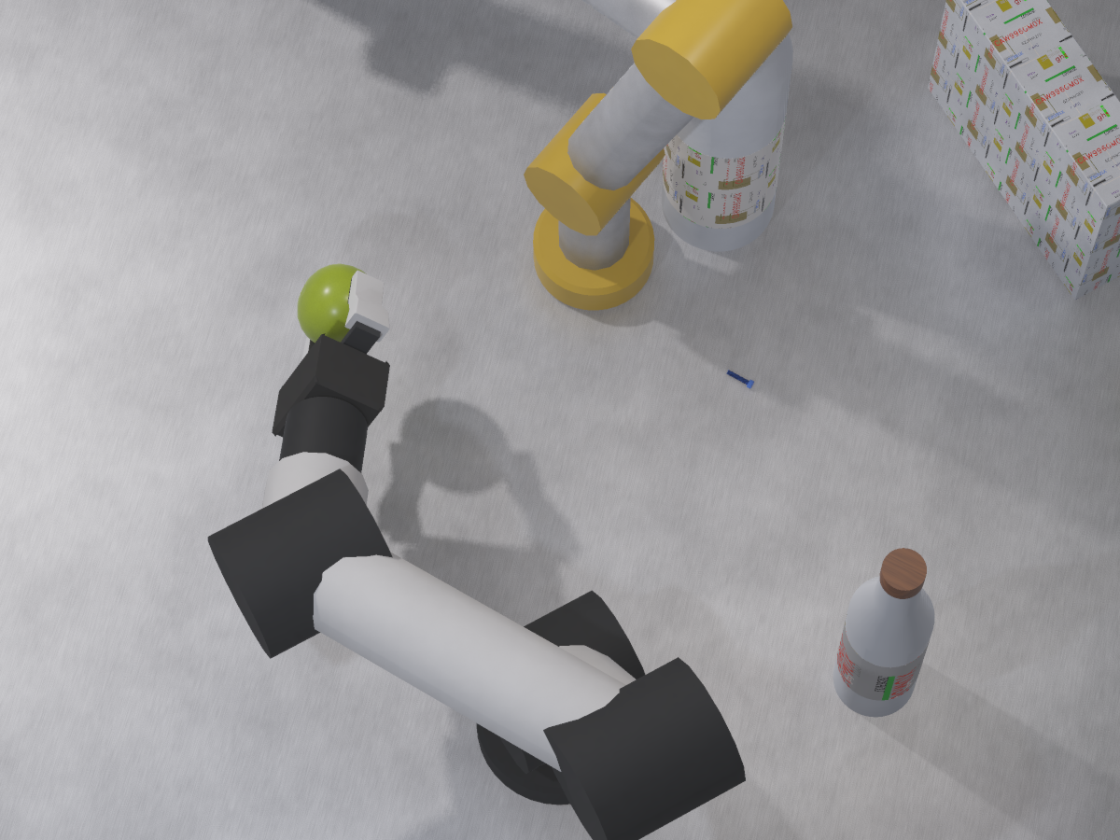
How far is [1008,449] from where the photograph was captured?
7.744 feet

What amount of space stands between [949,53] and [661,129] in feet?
1.274

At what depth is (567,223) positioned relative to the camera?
2.295 m

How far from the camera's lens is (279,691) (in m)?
2.290

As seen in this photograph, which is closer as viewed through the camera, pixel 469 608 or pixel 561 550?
pixel 469 608

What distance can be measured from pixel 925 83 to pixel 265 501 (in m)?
0.688

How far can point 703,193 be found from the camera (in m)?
2.341

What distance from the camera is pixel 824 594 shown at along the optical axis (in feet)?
7.600

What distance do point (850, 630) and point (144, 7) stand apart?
79.5 centimetres

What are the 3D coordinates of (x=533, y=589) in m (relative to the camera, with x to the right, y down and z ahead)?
(-0.020, 0.125, 2.319)

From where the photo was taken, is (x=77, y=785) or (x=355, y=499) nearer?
(x=355, y=499)

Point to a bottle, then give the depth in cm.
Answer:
(885, 637), 213.8 cm

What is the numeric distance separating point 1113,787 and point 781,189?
1.743ft

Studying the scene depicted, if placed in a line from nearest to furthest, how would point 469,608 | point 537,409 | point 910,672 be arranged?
point 469,608 < point 910,672 < point 537,409

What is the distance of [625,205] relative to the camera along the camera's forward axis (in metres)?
2.311

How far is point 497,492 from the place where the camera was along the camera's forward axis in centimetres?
234.9

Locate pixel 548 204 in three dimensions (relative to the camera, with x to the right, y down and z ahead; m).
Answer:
(-0.009, -0.157, 2.291)

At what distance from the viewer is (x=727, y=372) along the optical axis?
238.2 cm
